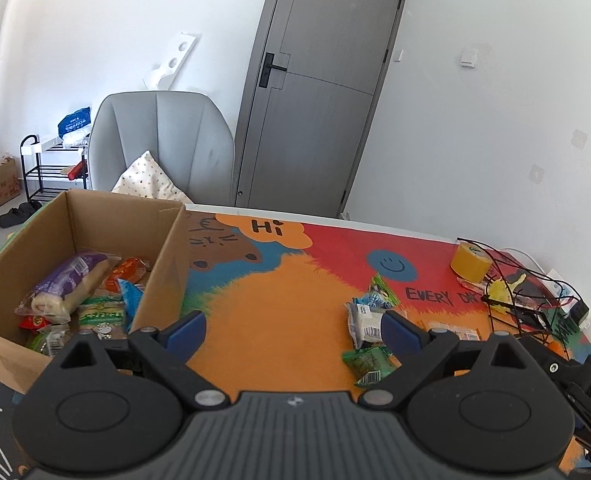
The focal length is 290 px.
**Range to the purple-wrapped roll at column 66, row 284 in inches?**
7.8

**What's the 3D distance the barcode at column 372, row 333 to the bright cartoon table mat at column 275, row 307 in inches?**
4.5

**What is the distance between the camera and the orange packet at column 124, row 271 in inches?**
10.5

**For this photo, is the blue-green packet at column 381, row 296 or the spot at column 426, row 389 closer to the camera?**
spot at column 426, row 389

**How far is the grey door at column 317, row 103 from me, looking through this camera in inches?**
67.8

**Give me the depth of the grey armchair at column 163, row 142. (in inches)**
31.0

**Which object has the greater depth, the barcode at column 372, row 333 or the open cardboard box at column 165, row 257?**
barcode

